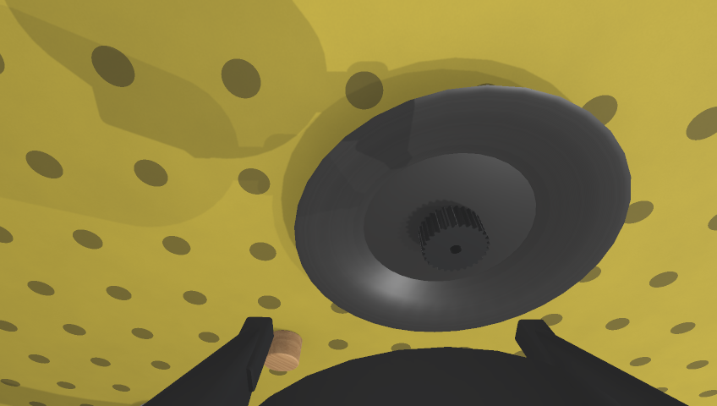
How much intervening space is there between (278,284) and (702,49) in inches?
10.12

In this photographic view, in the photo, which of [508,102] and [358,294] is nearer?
[508,102]

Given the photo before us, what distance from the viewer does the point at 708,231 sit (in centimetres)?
19.9

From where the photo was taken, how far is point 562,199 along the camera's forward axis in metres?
0.173

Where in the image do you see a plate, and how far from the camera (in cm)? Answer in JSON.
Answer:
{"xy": [483, 165], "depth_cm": 16.7}

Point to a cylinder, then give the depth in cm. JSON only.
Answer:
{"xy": [284, 351], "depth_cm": 25.6}

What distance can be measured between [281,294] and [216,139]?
0.128m

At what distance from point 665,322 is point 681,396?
0.543 feet

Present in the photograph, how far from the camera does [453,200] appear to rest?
0.594 ft

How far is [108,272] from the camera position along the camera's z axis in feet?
0.746

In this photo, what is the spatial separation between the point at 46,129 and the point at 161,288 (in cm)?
12.5

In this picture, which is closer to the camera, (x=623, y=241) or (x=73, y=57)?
(x=73, y=57)

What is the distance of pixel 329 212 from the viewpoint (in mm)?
175

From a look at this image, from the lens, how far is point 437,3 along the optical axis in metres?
0.127

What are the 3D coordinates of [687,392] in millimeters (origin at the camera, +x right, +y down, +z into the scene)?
(342, 196, 335)

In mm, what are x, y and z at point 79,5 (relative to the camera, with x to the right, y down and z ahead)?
(-111, -79, 129)

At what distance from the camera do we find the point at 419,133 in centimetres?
14.7

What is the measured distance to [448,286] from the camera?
0.736 ft

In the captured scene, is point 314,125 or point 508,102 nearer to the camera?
point 508,102
